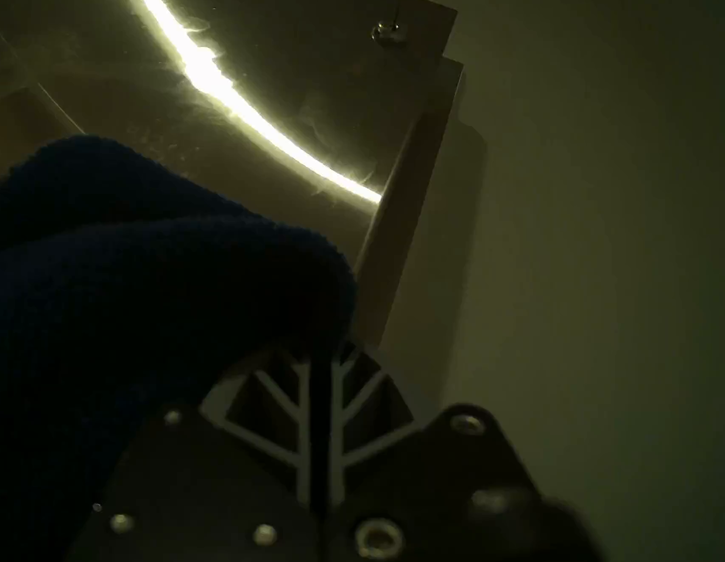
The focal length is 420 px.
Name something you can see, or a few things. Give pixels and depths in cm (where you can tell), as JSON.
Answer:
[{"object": "cloth", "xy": [48, 306]}, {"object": "small key lock", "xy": [388, 29], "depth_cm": 22.6}]

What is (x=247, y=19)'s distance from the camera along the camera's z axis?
207 mm

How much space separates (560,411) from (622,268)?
10.9 centimetres

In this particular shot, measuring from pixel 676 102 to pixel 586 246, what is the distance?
0.867ft

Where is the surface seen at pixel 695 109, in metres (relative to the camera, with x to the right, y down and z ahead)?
(0.345, -0.166, 0.375)

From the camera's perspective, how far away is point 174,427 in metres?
0.07

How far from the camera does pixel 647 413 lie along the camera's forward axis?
8.08 inches

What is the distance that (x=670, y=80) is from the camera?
391mm

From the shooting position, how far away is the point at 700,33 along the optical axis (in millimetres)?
411

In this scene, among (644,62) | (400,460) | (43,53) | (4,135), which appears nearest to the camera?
(400,460)

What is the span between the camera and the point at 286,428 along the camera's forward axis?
0.09 m

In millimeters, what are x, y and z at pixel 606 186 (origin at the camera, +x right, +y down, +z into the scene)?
(174, -64, 285)

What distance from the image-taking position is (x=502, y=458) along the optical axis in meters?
0.07

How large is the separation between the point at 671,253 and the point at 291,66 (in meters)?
0.27

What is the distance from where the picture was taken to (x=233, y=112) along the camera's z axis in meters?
0.17

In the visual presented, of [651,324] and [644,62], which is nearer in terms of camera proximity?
[651,324]

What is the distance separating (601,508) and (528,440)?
46mm

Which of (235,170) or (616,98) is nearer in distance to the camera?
(235,170)
